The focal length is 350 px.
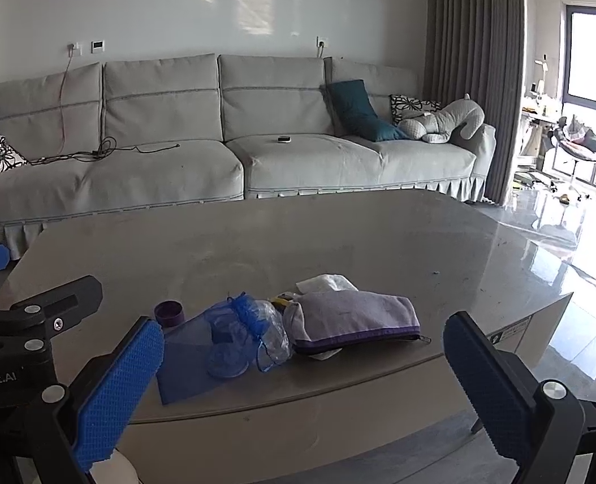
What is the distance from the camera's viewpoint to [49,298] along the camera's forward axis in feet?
0.356

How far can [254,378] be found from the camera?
16.06 inches

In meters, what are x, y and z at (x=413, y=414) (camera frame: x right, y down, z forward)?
(0.188, 0.287, 0.502)

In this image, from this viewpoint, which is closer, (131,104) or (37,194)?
(37,194)

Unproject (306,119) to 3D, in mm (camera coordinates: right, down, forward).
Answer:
(53, -761, 2068)

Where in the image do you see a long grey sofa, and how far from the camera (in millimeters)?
(214, 147), 1645 millimeters

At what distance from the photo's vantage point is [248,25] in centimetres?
196.0

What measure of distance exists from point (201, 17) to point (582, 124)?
11.472ft

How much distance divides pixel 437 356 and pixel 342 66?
7.067 ft

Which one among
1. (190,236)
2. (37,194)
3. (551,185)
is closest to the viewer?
(190,236)

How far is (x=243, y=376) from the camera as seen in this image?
0.409 meters

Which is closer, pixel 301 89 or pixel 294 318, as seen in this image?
pixel 294 318

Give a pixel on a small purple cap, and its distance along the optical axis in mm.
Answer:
(169, 312), 501 mm

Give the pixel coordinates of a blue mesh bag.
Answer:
(214, 350)

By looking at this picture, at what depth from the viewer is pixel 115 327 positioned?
465mm

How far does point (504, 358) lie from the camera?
8.3 cm

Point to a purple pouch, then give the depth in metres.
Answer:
(355, 319), 0.425 metres

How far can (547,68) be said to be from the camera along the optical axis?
110.08 inches

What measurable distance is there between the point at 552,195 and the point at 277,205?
301.5cm

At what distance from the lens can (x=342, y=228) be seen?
82.4cm

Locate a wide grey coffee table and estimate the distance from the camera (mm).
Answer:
(305, 226), 824 mm

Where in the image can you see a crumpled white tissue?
(324, 284)

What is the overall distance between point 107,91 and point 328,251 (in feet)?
5.638
